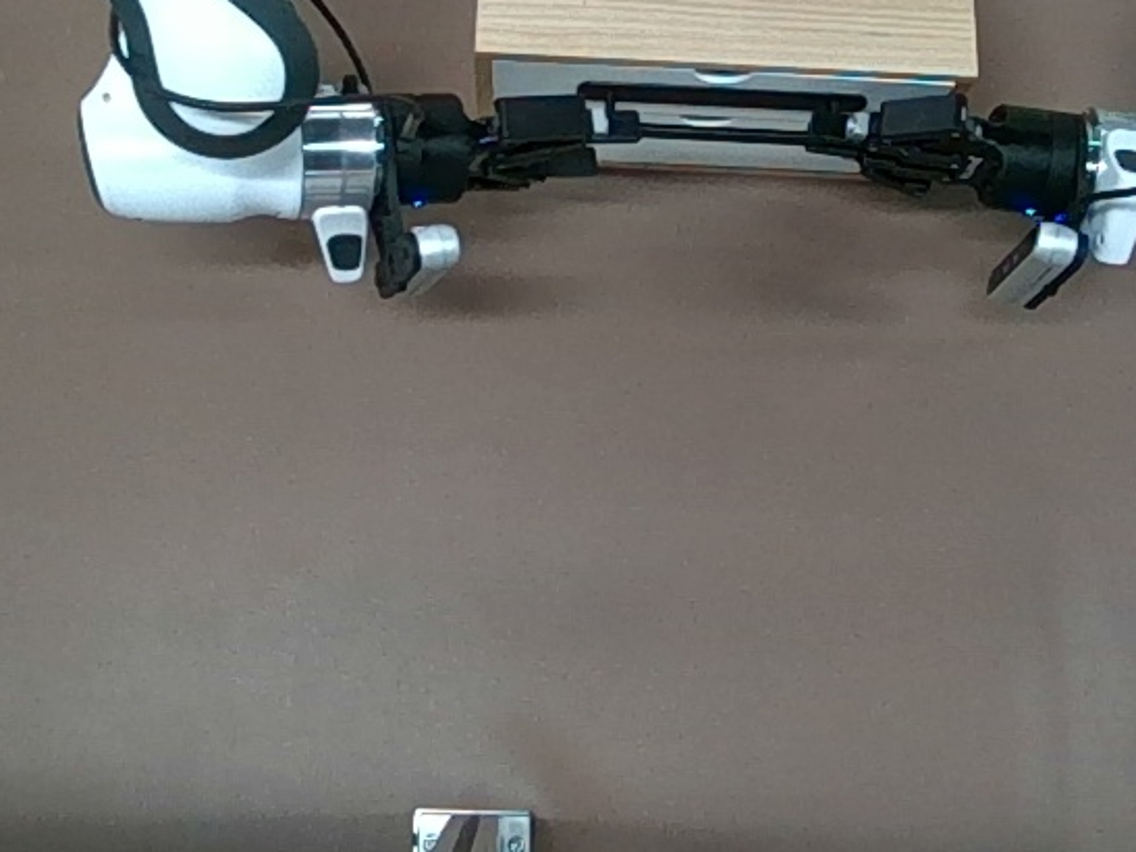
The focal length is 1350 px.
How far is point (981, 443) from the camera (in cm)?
105.7
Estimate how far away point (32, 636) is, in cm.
101.4
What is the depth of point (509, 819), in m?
0.965
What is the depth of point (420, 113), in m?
0.880
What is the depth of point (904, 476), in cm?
105.0
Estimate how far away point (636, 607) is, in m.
1.022
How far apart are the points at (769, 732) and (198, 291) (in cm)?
55.6
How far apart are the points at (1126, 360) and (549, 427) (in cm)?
46.4
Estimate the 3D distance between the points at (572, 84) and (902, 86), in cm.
22.9
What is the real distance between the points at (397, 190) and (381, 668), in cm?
37.7
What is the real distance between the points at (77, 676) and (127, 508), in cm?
12.6
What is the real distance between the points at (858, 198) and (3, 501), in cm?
72.5
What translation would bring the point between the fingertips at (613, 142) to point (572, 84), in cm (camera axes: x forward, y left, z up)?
1.9, 2.8, 4.3
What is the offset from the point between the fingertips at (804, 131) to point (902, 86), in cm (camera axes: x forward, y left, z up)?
-3.0, -6.1, 3.0
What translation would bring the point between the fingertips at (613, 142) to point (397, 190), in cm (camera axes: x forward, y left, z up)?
-7.5, 14.6, -3.6
